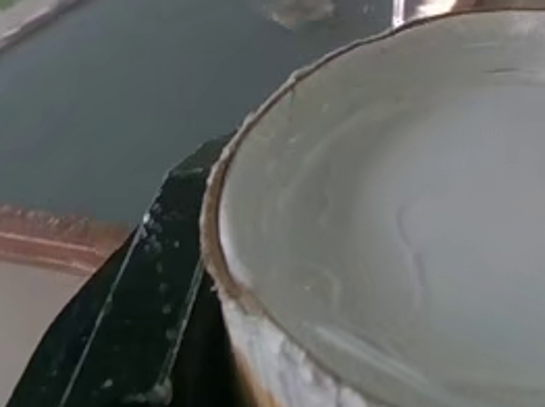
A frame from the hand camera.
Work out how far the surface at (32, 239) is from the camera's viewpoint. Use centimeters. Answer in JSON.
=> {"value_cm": 39.3}
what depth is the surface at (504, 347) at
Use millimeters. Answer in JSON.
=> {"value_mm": 58}
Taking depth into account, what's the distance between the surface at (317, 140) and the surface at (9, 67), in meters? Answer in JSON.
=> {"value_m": 0.499}
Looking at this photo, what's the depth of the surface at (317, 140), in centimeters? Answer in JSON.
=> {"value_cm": 7.3}
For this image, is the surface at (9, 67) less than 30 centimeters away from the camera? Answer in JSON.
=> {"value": false}
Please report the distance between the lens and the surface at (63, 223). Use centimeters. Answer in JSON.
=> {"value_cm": 39.7}
